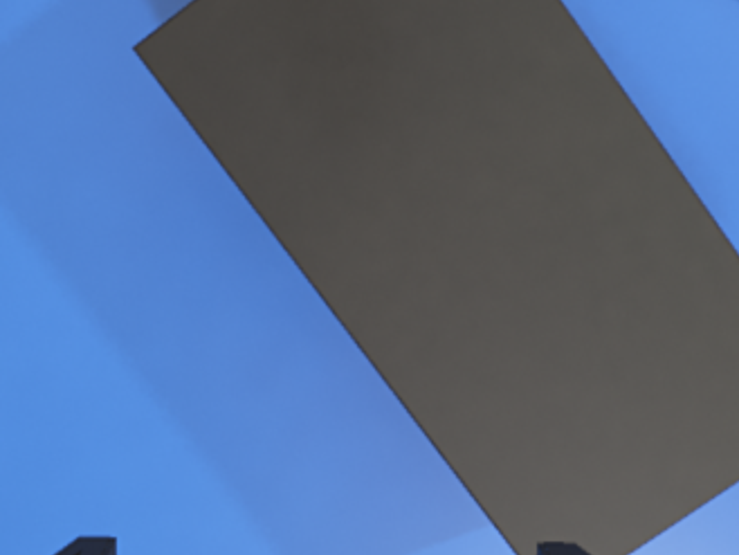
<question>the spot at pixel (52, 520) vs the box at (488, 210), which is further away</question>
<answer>The spot at pixel (52, 520)</answer>
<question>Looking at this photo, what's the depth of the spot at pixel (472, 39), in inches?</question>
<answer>Approx. 8.1 inches</answer>
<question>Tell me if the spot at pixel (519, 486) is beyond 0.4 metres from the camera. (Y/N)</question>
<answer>N</answer>
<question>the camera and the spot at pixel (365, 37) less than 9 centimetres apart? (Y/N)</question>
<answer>N</answer>
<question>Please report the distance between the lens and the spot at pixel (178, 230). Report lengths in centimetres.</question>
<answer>Approx. 26.0 centimetres</answer>
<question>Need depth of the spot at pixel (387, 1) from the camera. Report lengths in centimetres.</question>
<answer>Approx. 20.3 centimetres</answer>
